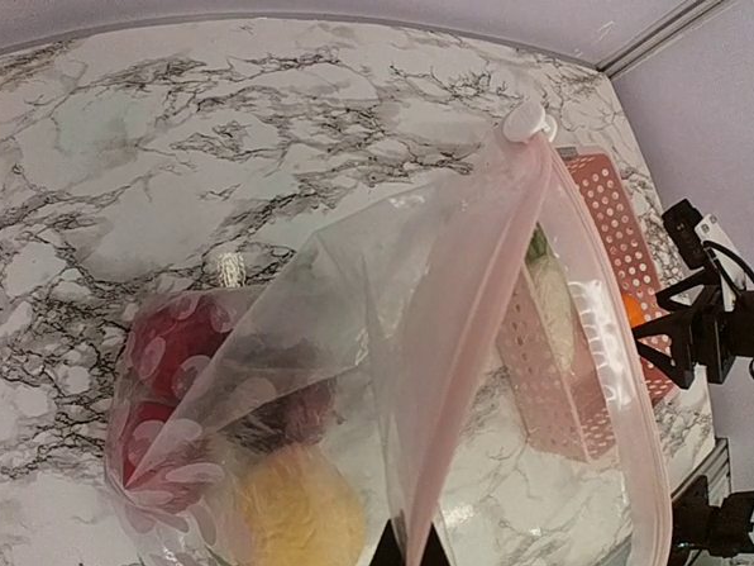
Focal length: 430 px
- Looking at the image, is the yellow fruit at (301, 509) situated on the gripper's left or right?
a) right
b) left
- b
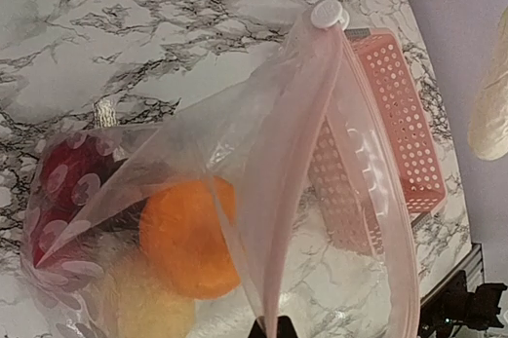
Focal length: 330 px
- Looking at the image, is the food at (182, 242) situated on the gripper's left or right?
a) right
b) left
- b
